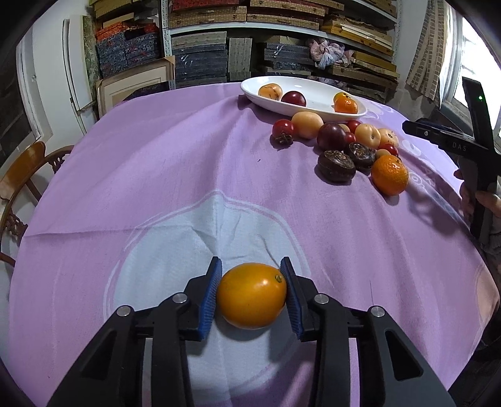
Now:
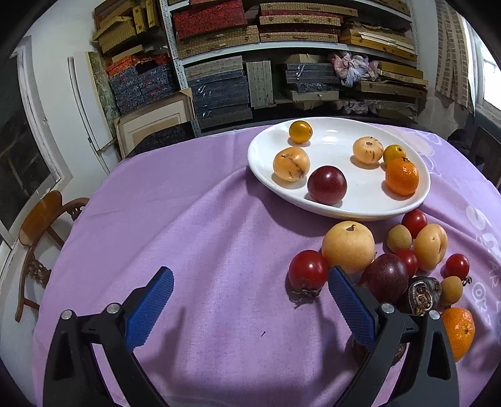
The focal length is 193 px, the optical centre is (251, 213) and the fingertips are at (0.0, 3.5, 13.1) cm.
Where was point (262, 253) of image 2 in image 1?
[253, 130]
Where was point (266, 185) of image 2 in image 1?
[254, 100]
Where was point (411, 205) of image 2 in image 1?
[349, 114]
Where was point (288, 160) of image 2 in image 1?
[269, 88]
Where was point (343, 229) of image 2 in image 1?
[303, 112]
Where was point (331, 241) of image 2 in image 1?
[296, 117]
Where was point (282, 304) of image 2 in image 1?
[269, 148]
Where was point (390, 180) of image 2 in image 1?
[337, 107]
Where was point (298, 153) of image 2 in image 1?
[276, 86]
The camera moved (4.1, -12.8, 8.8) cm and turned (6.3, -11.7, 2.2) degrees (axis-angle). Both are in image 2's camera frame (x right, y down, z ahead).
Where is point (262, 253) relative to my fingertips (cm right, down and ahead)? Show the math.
Same point in image 1: (253, 130)
Lens distortion: too large to triangulate
Depth by eye ≈ 17.7 cm
Right of the camera = (x − centre x) × depth ÷ focal length = (262 − 251) × 17.7 ÷ 193 = 1.0 cm
Down from the camera = (y − centre y) × depth ÷ focal length = (253 − 213) × 17.7 ÷ 193 = 3.7 cm
Offset = (right, down, depth) − fingertips = (1.0, 3.7, 17.7) − (0.0, 3.5, 13.1) = (1.0, 0.2, 4.6) cm
Would the fingertips close on that exact spot? no
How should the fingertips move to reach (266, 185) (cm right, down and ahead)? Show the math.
Same point in image 1: (254, 100)
Lens distortion: too large to triangulate
Depth by eye ≈ 19.3 cm
Right of the camera = (x − centre x) × depth ÷ focal length = (266 − 251) × 19.3 ÷ 193 = 1.5 cm
Down from the camera = (y − centre y) × depth ÷ focal length = (185 − 213) × 19.3 ÷ 193 = -2.8 cm
Offset = (right, down, depth) − fingertips = (1.5, -2.8, 19.3) − (0.0, 3.5, 13.1) = (1.5, -6.3, 6.2) cm
Would the fingertips close on that exact spot? no
